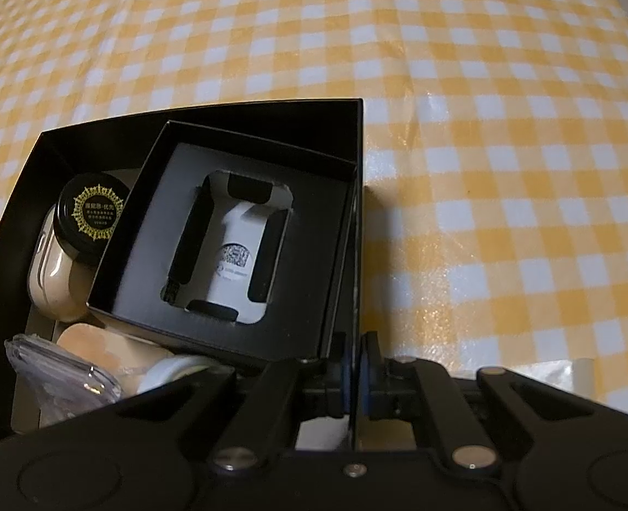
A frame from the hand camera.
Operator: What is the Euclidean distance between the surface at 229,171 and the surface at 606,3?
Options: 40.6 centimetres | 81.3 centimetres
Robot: 40.6 centimetres
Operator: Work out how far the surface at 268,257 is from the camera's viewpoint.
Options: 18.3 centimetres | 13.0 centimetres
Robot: 18.3 centimetres
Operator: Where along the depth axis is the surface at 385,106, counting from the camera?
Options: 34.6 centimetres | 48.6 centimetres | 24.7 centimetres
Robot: 24.7 centimetres
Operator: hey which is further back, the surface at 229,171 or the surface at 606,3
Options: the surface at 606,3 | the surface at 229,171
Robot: the surface at 606,3
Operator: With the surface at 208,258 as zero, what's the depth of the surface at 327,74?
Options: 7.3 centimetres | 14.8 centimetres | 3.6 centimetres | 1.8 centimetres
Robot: 7.3 centimetres
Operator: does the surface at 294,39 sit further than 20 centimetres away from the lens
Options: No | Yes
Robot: Yes
